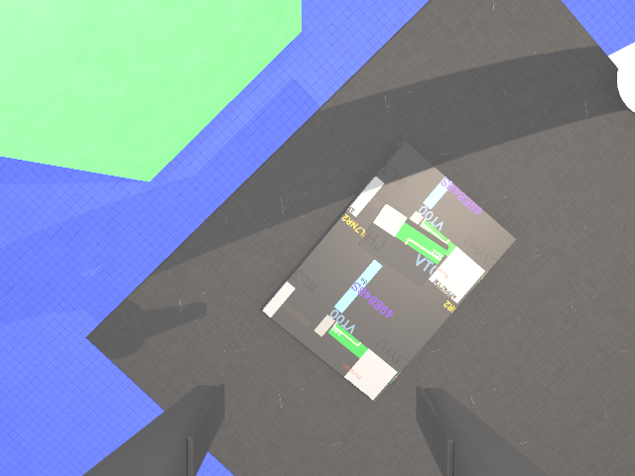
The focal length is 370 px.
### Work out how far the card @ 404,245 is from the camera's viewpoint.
16.0 in

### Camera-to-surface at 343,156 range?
16.0 in

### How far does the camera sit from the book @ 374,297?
16.2 in

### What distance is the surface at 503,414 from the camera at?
17.2 in

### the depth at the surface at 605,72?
16.1 in

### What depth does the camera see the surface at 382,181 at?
15.8 in

